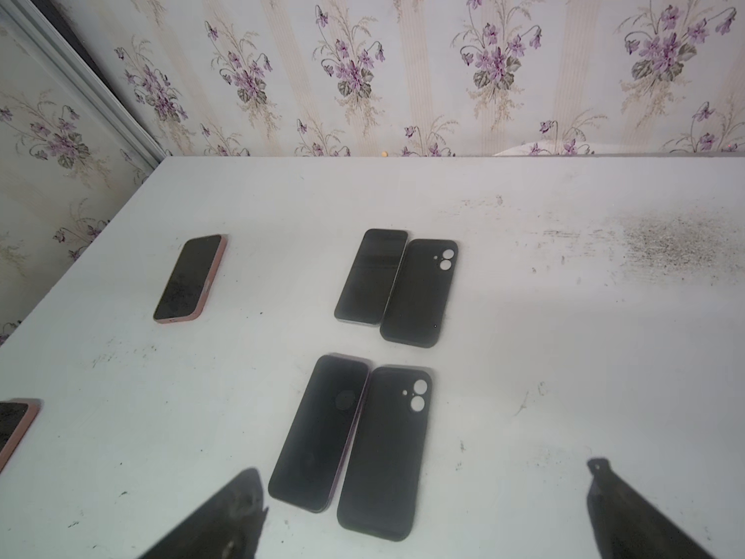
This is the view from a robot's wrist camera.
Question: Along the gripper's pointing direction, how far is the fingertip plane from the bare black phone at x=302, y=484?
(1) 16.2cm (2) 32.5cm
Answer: (1)

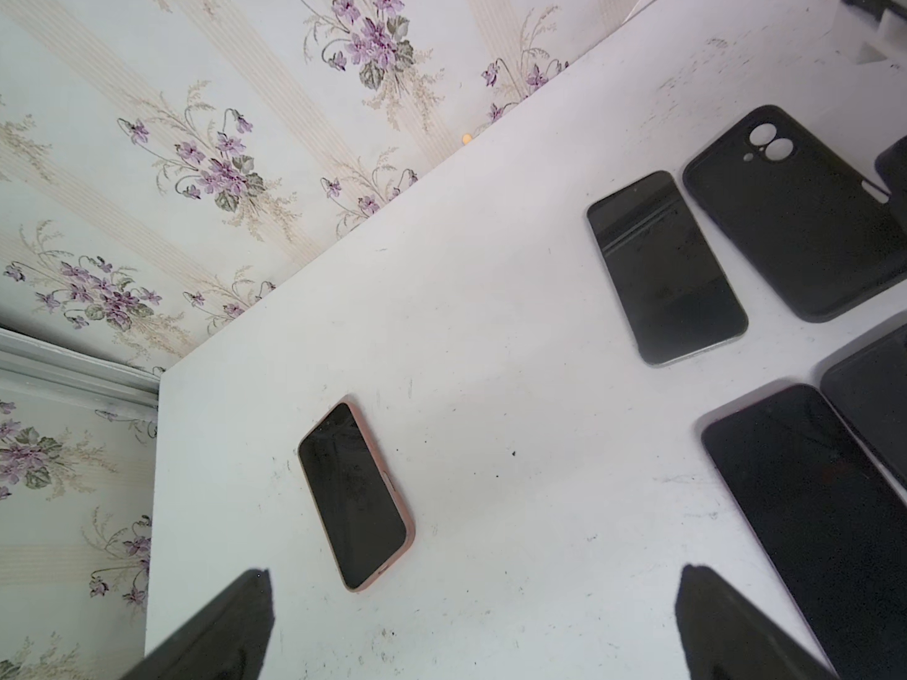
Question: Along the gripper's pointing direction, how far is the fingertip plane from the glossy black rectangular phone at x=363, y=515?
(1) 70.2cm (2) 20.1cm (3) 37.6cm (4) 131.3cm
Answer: (2)

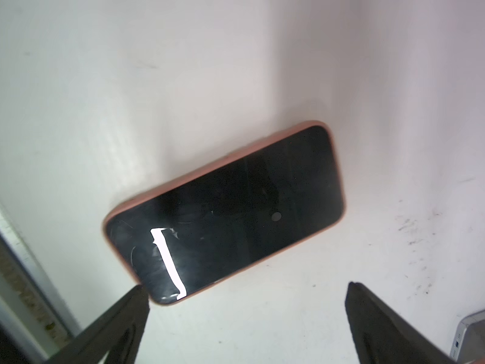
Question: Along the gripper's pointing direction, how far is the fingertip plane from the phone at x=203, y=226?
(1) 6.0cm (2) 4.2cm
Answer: (2)

